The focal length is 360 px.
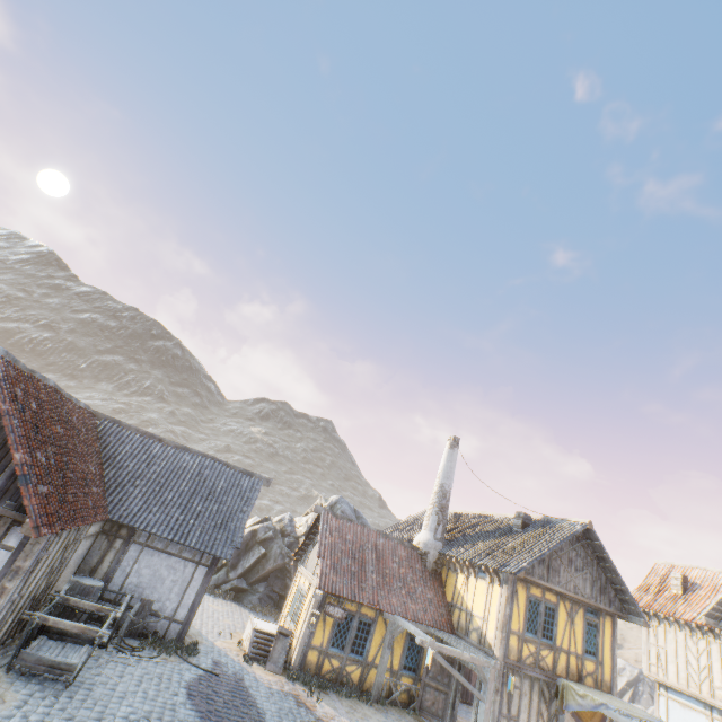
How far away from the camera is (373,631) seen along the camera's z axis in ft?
48.6

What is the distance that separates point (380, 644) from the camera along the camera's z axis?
14.7 meters

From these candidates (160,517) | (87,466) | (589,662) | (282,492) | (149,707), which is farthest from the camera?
(282,492)

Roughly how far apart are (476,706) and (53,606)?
47.0ft

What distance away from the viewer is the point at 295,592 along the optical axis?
55.3 ft

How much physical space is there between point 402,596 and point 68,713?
11.9 metres

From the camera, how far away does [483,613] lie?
48.2ft

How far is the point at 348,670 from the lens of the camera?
1408 centimetres

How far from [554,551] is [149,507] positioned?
16145 millimetres

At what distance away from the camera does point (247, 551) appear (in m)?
22.5

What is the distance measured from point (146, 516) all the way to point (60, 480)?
4.20 metres

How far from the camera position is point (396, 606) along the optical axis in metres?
15.3

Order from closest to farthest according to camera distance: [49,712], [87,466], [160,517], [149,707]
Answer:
[49,712] → [149,707] → [87,466] → [160,517]

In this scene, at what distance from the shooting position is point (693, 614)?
1800 centimetres

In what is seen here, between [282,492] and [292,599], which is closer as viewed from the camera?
[292,599]

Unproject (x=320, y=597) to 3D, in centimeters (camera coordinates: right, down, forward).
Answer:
(-154, 906, 1384)

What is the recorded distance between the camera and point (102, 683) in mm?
8867

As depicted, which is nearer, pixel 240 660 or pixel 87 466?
pixel 87 466

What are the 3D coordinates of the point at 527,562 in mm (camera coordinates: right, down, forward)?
(6417, 7766, 13922)

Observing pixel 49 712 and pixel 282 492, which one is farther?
pixel 282 492

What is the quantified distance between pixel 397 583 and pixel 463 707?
22.8ft

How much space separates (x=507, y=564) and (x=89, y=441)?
1640cm

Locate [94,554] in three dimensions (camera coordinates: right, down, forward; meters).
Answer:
(-9.04, 6.56, 12.23)
